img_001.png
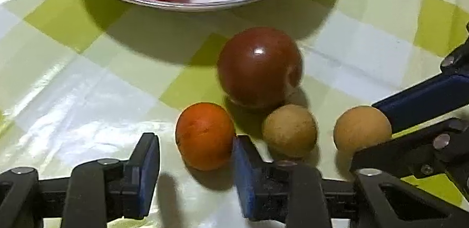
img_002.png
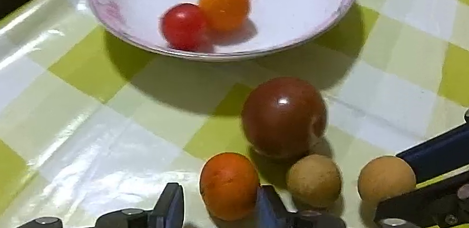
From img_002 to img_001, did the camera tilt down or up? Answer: Down.
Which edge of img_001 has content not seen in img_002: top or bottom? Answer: Bottom.
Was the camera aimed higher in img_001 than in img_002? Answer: No.
